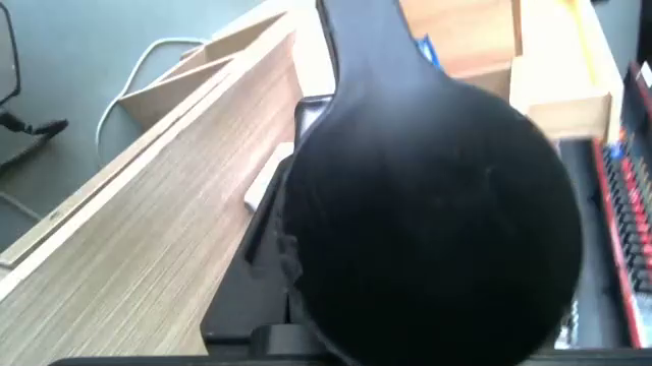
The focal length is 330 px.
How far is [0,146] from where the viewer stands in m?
0.717

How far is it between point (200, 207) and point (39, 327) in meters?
0.147

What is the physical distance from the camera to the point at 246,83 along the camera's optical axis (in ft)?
1.264

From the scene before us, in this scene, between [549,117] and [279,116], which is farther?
[549,117]

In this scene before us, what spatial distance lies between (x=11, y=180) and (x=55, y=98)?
0.218 metres

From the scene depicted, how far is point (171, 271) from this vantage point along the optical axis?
11.87 inches

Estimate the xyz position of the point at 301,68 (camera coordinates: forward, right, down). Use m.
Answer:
(0.449, -0.034, -0.154)

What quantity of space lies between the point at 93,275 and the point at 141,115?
815mm

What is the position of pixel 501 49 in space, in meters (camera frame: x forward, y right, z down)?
(0.772, 0.409, -0.311)

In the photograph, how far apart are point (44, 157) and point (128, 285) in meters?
0.730

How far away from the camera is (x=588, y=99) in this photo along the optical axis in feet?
2.506

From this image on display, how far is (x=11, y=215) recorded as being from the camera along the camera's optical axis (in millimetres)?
725

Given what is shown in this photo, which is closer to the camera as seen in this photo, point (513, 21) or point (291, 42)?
point (291, 42)

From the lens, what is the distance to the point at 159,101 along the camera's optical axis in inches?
33.94

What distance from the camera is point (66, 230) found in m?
0.240

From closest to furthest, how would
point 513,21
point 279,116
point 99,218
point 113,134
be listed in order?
point 99,218
point 279,116
point 513,21
point 113,134

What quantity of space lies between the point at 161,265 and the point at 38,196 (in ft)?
2.313

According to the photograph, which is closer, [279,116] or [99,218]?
[99,218]

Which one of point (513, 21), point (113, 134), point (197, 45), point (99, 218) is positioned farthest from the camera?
point (197, 45)

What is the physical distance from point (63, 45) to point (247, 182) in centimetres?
79.5

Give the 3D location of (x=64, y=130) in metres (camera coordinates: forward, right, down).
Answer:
(0.813, -0.646, -0.127)

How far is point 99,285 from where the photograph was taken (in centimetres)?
25.2

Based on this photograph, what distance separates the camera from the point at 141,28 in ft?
3.229
